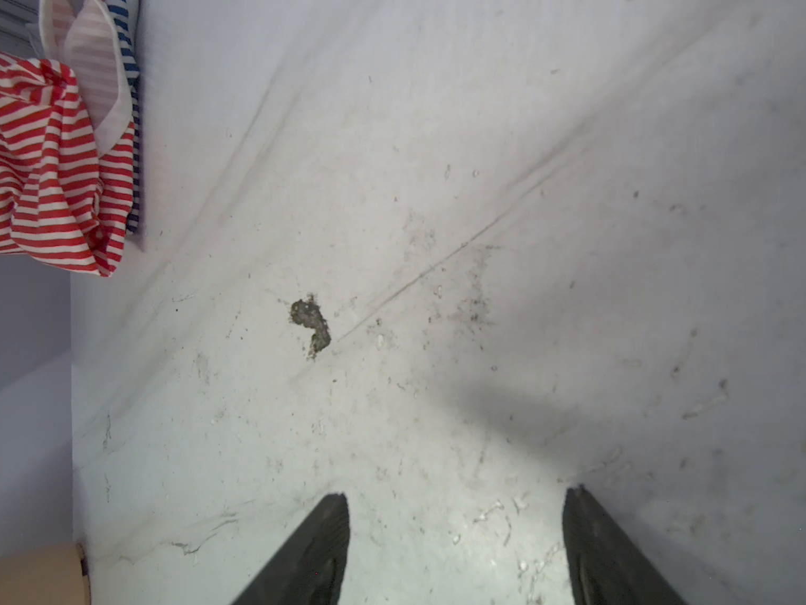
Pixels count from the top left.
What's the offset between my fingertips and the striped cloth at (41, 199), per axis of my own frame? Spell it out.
left twenty-nine centimetres; up four centimetres; forward nineteen centimetres
